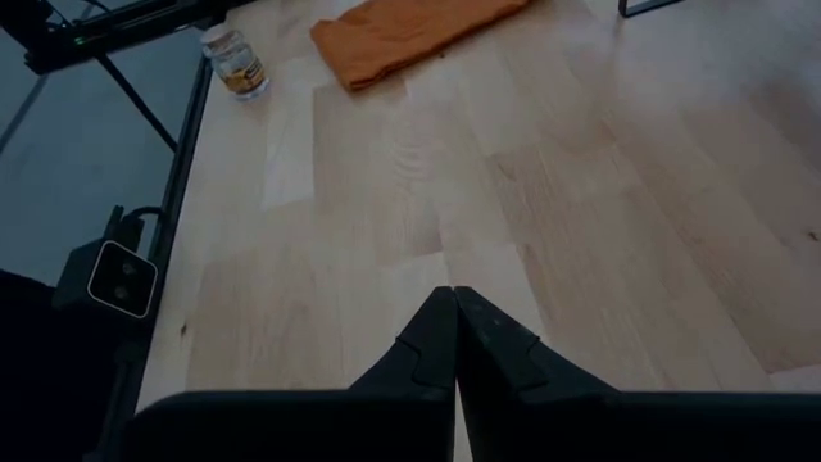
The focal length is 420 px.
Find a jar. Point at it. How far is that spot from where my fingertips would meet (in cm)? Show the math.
Where the fingertips would meet: pixel (454, 304), depth ≈ 10.9 cm
Jar: pixel (235, 62), depth ≈ 38.6 cm
Ahead = object depth - fingertip depth = 38.6 - 10.9 = 27.7 cm
Right of the fingertips ≈ -17.8 cm
Down from the fingertips ≈ -17.9 cm
Straight-line distance = √(ahead² + right² + down²) = √(27.7² + (-17.8)² + (-17.9)²) = 37.5 cm
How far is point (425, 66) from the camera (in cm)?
37.4
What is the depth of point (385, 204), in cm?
29.6
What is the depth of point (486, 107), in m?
0.33
